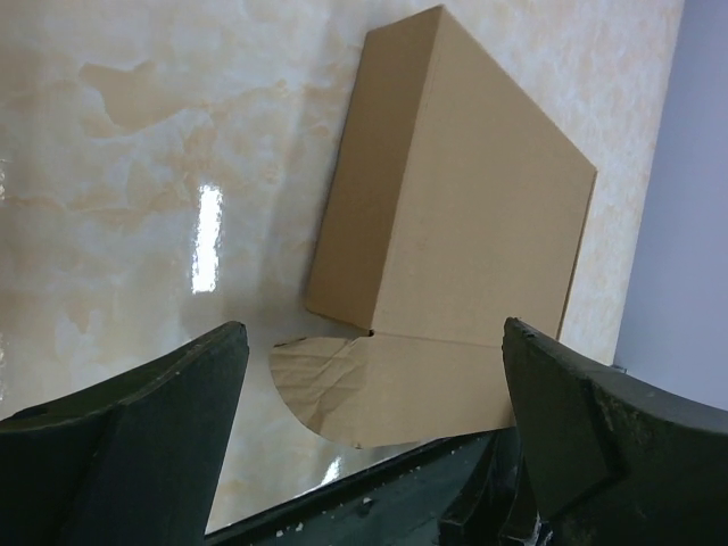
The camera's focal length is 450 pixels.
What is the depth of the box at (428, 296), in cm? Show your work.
Physical size ~ 24.0 cm
Edges: (384, 445), (498, 66)
Size in pixels = sqrt((498 - 384)**2 + (445 - 66)**2) = 396 px
Depth = focal length * physical size / size in pixels = 450 * 24.0 / 396 = 27.3 cm
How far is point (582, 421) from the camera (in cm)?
9.0
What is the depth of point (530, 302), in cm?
36.3
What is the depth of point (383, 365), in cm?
24.3
